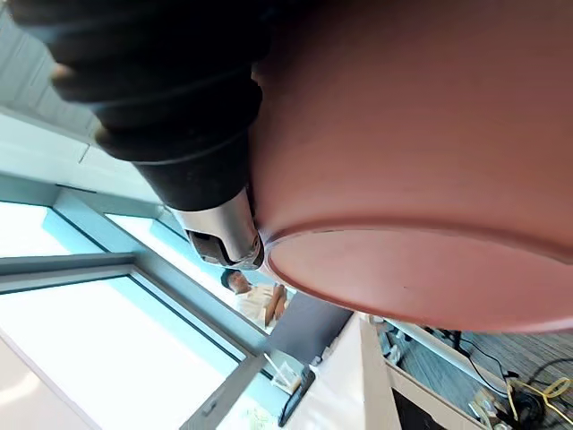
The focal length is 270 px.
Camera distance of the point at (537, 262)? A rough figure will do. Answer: 7 cm
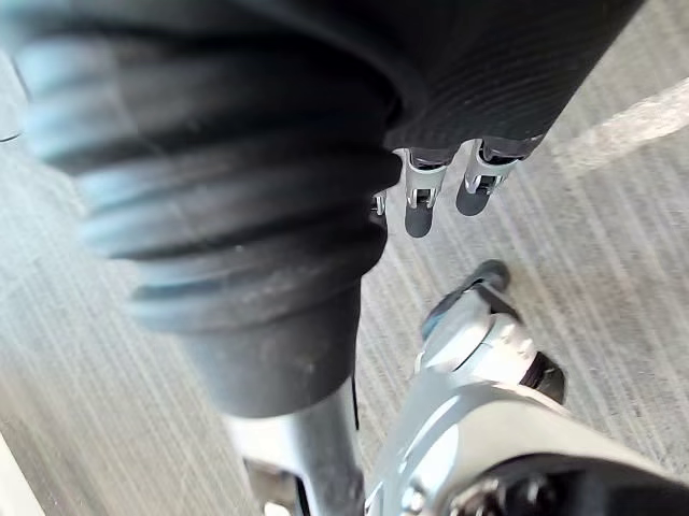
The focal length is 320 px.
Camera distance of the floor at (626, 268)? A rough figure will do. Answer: 49 cm
